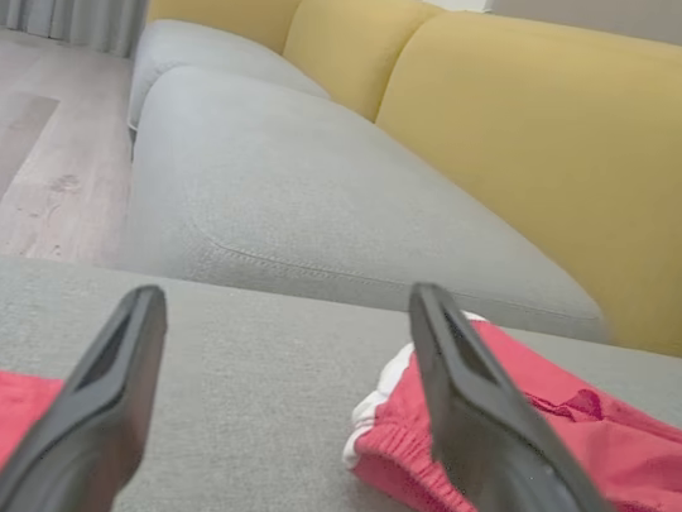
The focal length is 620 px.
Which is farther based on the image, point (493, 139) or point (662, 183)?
point (493, 139)

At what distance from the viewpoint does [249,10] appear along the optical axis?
263.1cm

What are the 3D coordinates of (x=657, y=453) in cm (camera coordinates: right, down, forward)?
(16.0, 10.0, 32.6)

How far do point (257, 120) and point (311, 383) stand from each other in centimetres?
74.8

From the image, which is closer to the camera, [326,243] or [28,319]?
[28,319]

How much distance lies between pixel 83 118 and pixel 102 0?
155.0 centimetres

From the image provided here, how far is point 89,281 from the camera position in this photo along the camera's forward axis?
0.368m

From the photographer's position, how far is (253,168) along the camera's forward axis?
782 millimetres

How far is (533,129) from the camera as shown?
1.087 metres

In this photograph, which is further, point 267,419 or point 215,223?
point 215,223

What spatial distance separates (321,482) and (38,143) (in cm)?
165.0

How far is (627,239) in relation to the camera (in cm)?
86.0

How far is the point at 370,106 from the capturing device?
175.6 centimetres

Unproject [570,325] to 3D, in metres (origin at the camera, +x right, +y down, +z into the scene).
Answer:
(0.273, 0.084, 0.768)

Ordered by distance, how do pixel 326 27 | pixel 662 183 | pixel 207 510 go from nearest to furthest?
1. pixel 207 510
2. pixel 662 183
3. pixel 326 27

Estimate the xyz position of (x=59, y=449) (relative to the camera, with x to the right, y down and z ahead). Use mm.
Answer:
(-32, 22, 67)

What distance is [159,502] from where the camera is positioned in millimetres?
228

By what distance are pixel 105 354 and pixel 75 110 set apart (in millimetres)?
2219

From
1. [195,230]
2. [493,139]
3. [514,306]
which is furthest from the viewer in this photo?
[493,139]

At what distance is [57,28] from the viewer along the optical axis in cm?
317.0

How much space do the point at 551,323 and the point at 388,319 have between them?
1.149ft

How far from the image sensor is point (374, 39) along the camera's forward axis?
178.3cm

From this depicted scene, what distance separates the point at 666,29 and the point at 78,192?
1314 mm
